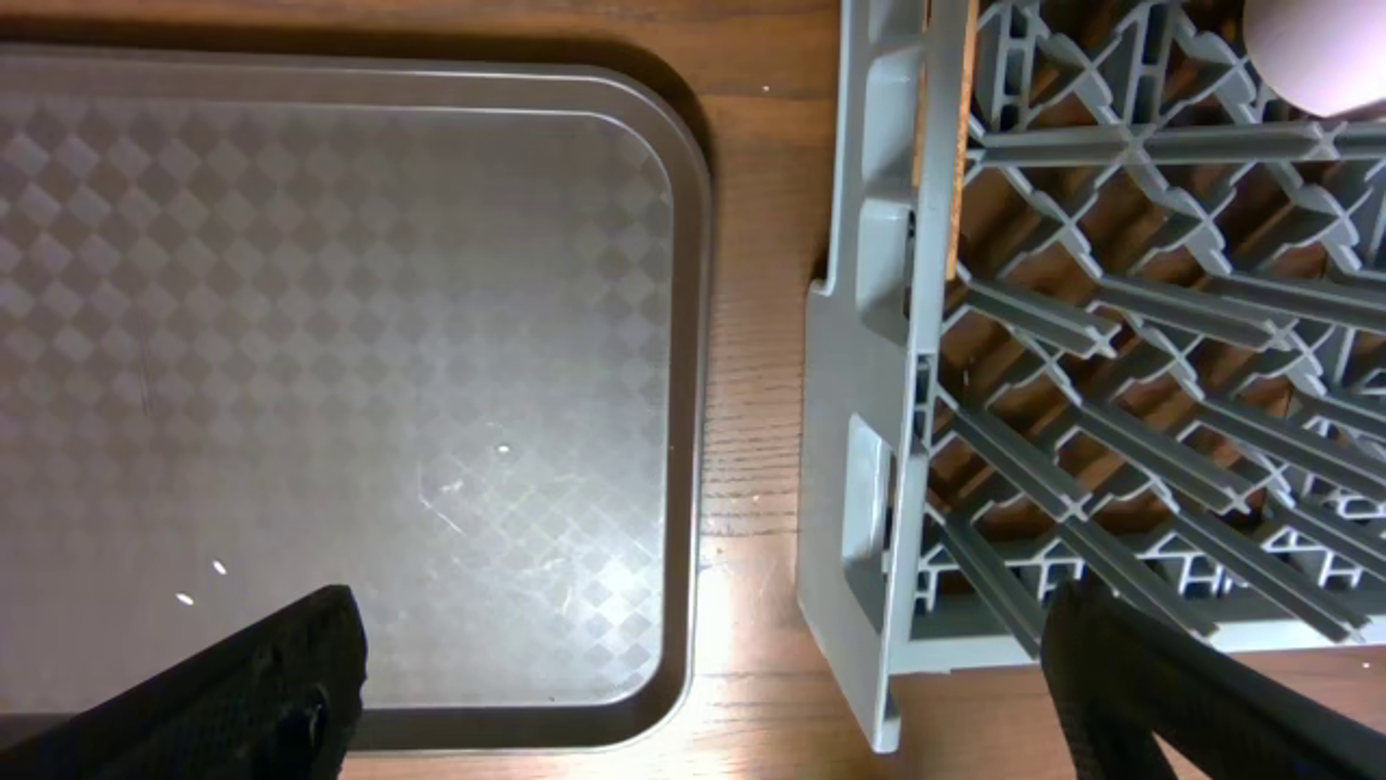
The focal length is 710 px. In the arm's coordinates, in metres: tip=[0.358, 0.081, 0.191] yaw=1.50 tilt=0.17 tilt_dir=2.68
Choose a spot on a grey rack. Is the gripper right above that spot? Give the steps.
Grey rack: pixel (1267, 583)
Spot straight below the gripper: (656, 340)
Offset right in the picture ≈ 0.230 m
Offset up in the picture ≈ -0.082 m
Picture right, in the arm's axes = (cos(yaw), sin(yaw)) = (cos(1.50), sin(1.50)) = (0.071, 0.997)
Picture up, in the arm's axes = (-sin(yaw), cos(yaw)) = (-0.997, 0.071)
Move = offset right × picture right + offset up × picture up = 0.230 × (0.071, 0.997) + (-0.082) × (-0.997, 0.071) = (0.098, 0.223) m
New position = tip + move = (0.358, 0.081) + (0.098, 0.223) = (0.456, 0.304) m
Length of the move = √(0.098² + 0.223²) = 0.244 m
Lined up (within 0.02 m)? 0.244 ≥ 0.02, so no
